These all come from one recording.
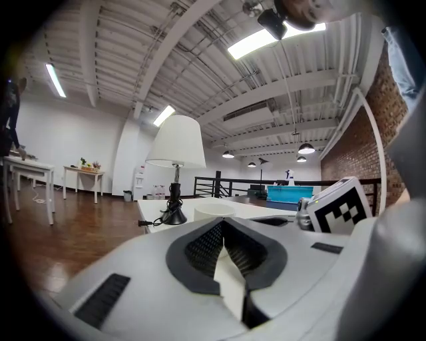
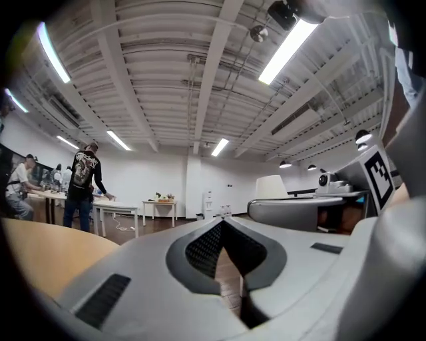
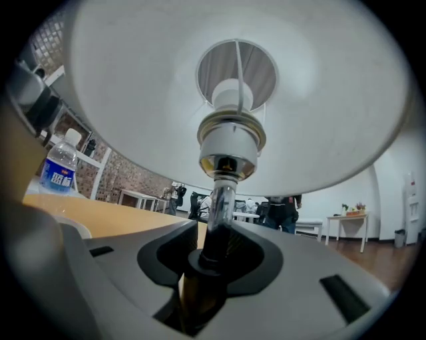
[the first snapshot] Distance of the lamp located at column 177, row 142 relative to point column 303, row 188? About 0.9 m, straight-line.
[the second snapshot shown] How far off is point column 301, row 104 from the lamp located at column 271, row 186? Around 2.1 m.
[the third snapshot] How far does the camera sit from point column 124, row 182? Around 1.8 m.
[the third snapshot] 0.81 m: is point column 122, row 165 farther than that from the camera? yes
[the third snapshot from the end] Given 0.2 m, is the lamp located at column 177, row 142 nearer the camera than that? no
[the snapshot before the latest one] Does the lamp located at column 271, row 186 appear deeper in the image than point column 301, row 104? no
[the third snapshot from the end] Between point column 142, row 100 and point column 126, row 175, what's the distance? 2.1 m
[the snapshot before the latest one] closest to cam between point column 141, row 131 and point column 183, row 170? Point column 141, row 131 is the nearer one.
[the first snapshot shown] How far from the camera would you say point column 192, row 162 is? The camera is 0.3 m from point column 192, row 162.
